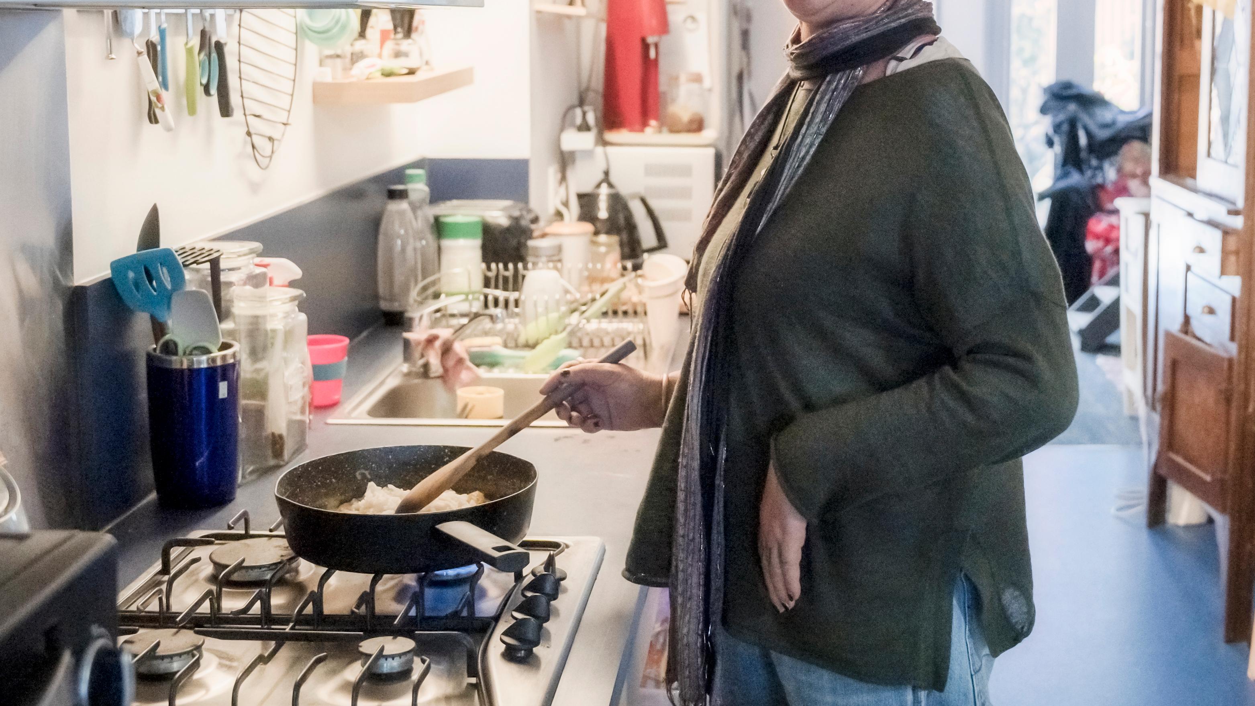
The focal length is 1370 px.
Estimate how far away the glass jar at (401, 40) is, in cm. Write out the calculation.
Edges: (394, 7), (406, 73)
Physical span ≈ 13.6 cm
Span in the image = √((406 - 394)² + (73 - 7)²) = 67 px
Depth = focal length · physical span / span in the image = 1370 · 13.6 / 67 = 278.1 cm
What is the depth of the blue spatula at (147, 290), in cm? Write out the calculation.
Edges: (165, 248), (165, 324)
Physical span ≈ 9.3 cm
Span in the image = 324 - 248 = 76 px
Depth = focal length · physical span / span in the image = 1370 · 9.3 / 76 = 167.6 cm
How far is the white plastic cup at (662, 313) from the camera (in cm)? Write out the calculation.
Edges: (666, 252), (648, 370)
Physical span ≈ 21.6 cm
Span in the image = √((666 - 648)² + (370 - 252)²) = 119 px
Depth = focal length · physical span / span in the image = 1370 · 21.6 / 119 = 248.7 cm
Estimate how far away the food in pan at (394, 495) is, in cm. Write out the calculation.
Edges: (338, 507), (485, 497)
Physical span ≈ 16.5 cm
Span in the image = √((485 - 338)² + (507 - 497)²) = 147 px
Depth = focal length · physical span / span in the image = 1370 · 16.5 / 147 = 153.8 cm
